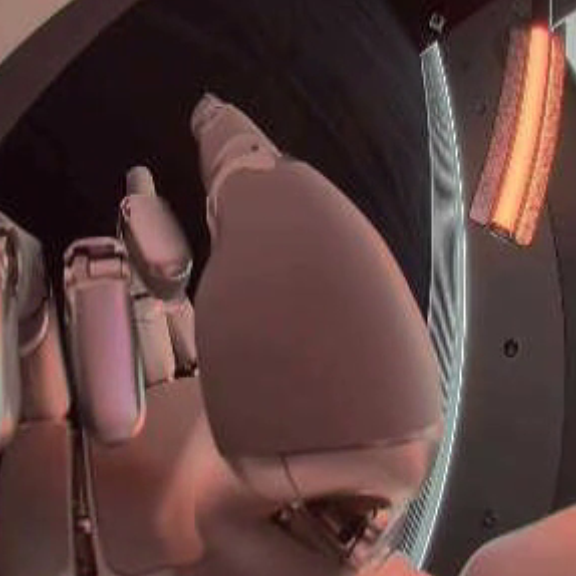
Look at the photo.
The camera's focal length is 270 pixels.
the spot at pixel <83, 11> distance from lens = 6.3 inches
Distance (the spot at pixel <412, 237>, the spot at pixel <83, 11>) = 73.7 inches
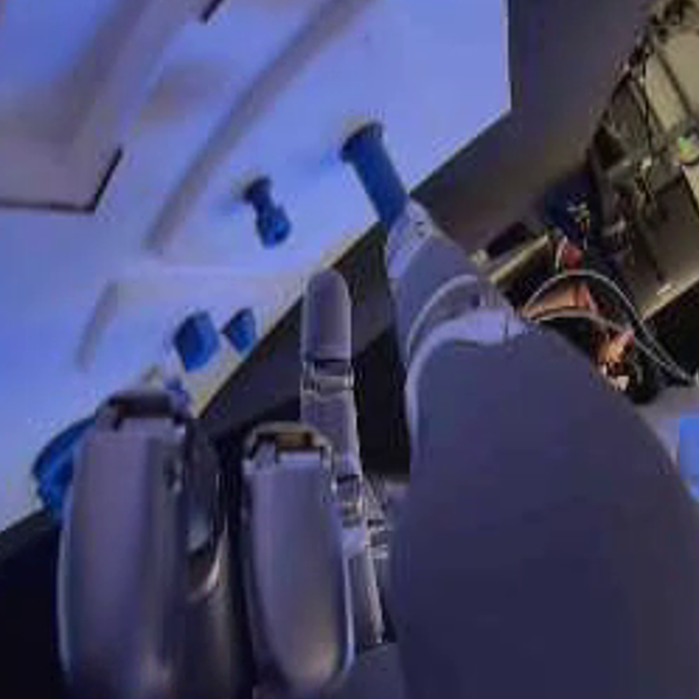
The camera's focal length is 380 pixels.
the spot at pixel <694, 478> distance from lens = 12.7 inches
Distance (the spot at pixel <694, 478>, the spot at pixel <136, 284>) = 22.1 inches
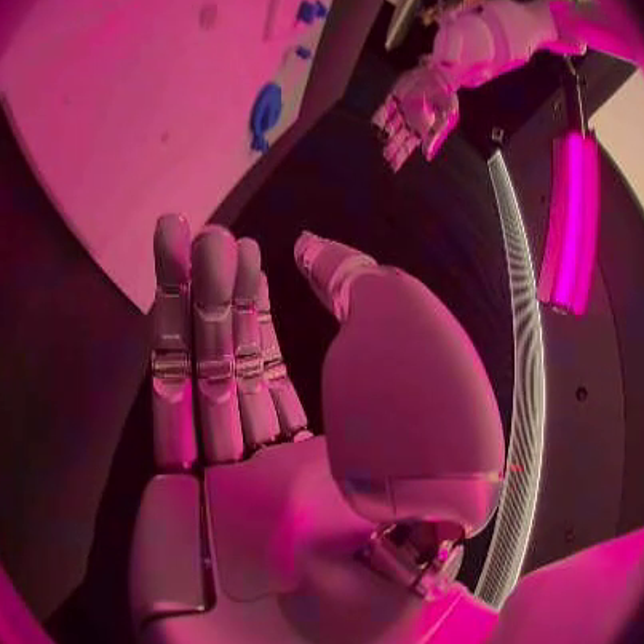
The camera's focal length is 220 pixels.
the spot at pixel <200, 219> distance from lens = 9.6 inches
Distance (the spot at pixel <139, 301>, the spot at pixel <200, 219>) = 4.5 inches
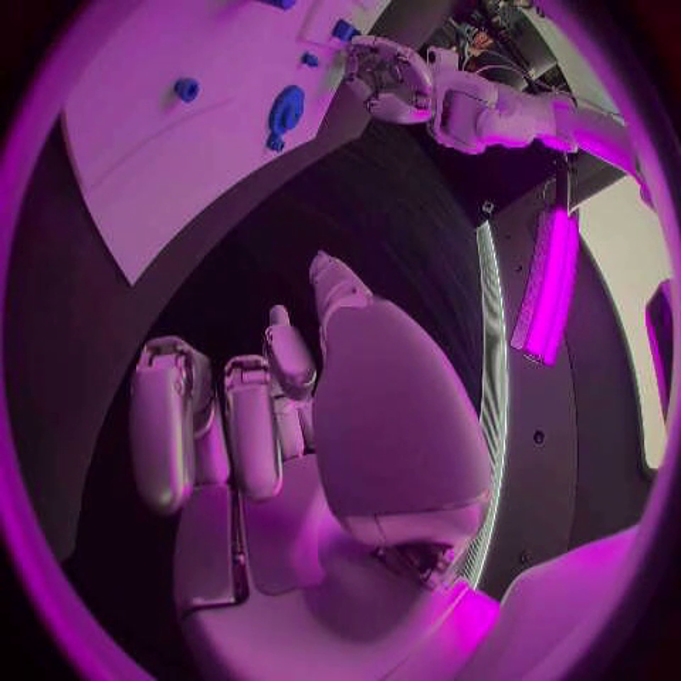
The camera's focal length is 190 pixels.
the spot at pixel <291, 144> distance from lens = 10.8 inches
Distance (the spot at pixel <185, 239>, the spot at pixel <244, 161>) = 4.6 inches
